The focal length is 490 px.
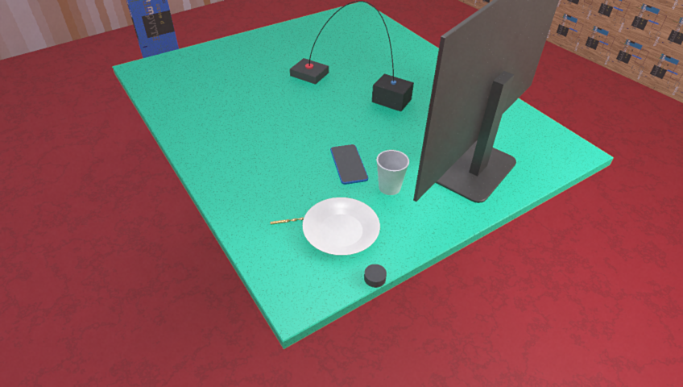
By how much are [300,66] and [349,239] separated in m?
0.728

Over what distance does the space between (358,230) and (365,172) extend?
0.197m

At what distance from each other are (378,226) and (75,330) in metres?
1.194

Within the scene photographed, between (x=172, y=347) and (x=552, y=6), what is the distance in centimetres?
150.4

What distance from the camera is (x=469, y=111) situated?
1.051m

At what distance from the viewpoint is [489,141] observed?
1193 millimetres

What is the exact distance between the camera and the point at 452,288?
181.4 centimetres

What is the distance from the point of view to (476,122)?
3.708ft

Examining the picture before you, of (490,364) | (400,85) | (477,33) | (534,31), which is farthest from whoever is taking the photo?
(490,364)

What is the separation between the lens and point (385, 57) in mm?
1709

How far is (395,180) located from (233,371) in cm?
86.2

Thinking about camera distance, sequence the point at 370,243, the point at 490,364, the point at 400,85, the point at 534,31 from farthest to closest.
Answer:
the point at 490,364
the point at 400,85
the point at 534,31
the point at 370,243

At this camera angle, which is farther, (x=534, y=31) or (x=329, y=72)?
(x=329, y=72)

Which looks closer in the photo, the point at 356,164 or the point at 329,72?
the point at 356,164

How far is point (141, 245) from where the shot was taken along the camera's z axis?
76.09 inches

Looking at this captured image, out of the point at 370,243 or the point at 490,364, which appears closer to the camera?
the point at 370,243

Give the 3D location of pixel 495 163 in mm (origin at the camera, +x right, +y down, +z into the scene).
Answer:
(408, -80, 1297)

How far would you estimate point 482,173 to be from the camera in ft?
4.155

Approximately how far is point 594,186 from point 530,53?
1245 millimetres

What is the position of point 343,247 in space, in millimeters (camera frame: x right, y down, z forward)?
(4, 120, 1086)

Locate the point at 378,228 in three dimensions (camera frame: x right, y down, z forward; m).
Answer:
(0.083, 0.079, 1.109)

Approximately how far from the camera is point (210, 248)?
1.927 m

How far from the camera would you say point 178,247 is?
1930 mm
